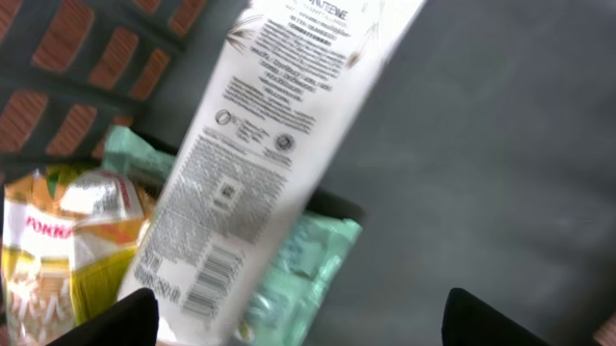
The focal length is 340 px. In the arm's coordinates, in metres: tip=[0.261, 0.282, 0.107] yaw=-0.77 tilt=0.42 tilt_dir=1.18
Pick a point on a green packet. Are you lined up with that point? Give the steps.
Green packet: pixel (287, 297)
Spot straight below the gripper: (316, 247)
Gap right in the image ~ -0.014 m
Gap up in the image ~ -0.025 m
Image right, in the arm's axes = (cos(yaw), sin(yaw)) = (cos(-0.77), sin(-0.77)) = (0.718, -0.696)
Image up, in the arm's axes = (-sin(yaw), cos(yaw)) = (0.696, 0.718)
Move = gap right * image right + gap up * image up = -0.014 * (0.718, -0.696) + (-0.025) * (0.696, 0.718) = (-0.027, -0.008) m
New position = tip + move = (0.261, 0.282) + (-0.027, -0.008) = (0.234, 0.274) m
Length of the move = sqrt((-0.027)**2 + (-0.008)**2) = 0.028 m
Lined up (within 0.02 m)? 0.028 >= 0.02, so no
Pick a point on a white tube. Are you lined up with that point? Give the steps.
White tube: pixel (308, 50)
Spot straight below the gripper: (316, 247)
Gap right in the image ~ -0.002 m
Gap up in the image ~ 0.087 m
Image right, in the arm's axes = (cos(yaw), sin(yaw)) = (cos(-0.77), sin(-0.77)) = (0.718, -0.696)
Image up, in the arm's axes = (-sin(yaw), cos(yaw)) = (0.696, 0.718)
Move = gap right * image right + gap up * image up = -0.002 * (0.718, -0.696) + 0.087 * (0.696, 0.718) = (0.059, 0.064) m
New position = tip + move = (0.261, 0.282) + (0.059, 0.064) = (0.320, 0.346) m
Length of the move = sqrt(0.059**2 + 0.064**2) = 0.087 m
Lined up (within 0.02 m)? 0.087 >= 0.02, so no
